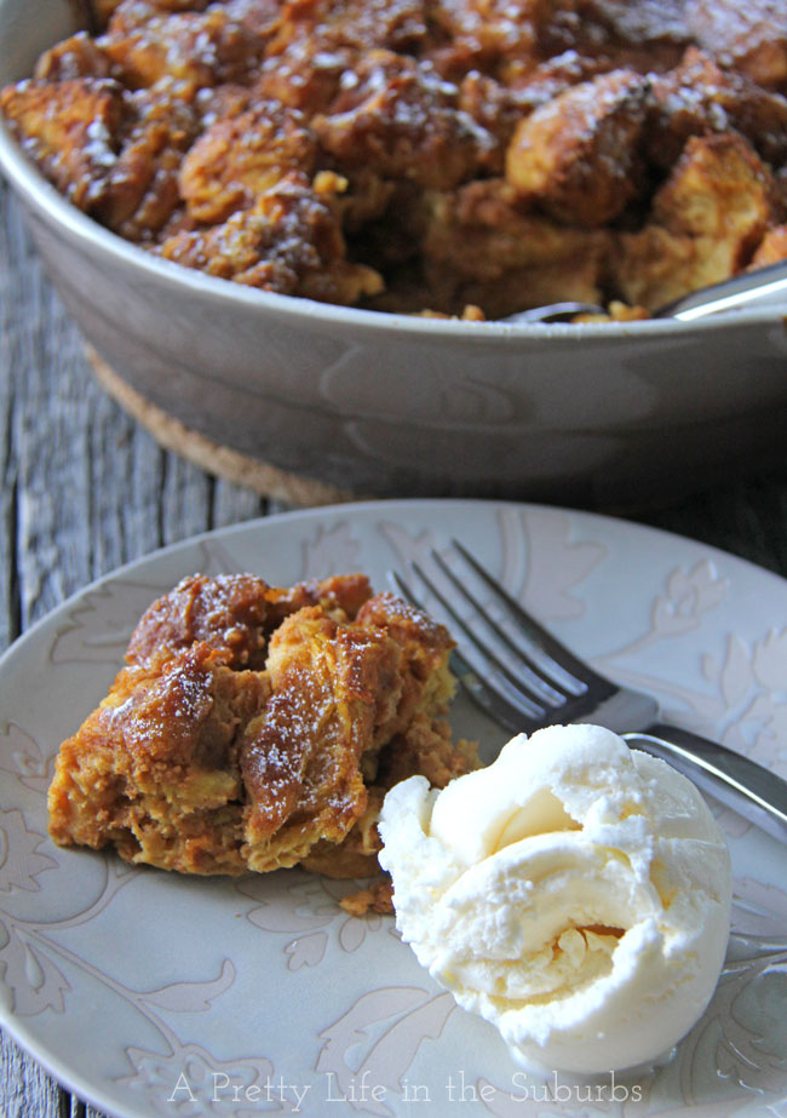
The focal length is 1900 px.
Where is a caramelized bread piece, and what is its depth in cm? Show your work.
Location: (259, 727)
Edge pixels: (52, 807), (448, 654)
Size in the image = √((448 - 52)² + (807 - 654)²) = 425 px
Actual size ≈ 7.0 cm
Distance = focal length · actual size / size in the image = 1900 · 7.0 / 425 = 31.3 cm
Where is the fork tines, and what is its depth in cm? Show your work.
Location: (501, 647)
Edge pixels: (414, 562), (569, 720)
Size in the image = √((569 - 414)² + (720 - 562)²) = 221 px
Actual size ≈ 4.2 cm
Distance = focal length · actual size / size in the image = 1900 · 4.2 / 221 = 36.1 cm
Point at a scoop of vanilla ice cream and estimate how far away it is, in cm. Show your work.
Location: (566, 895)
Edge pixels: (413, 777), (704, 1007)
Size in the image = √((704 - 413)² + (1007 - 777)²) = 371 px
Actual size ≈ 5.5 cm
Distance = focal length · actual size / size in the image = 1900 · 5.5 / 371 = 28.2 cm
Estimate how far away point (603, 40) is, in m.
0.438
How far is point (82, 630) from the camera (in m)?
0.353
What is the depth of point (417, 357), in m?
0.363
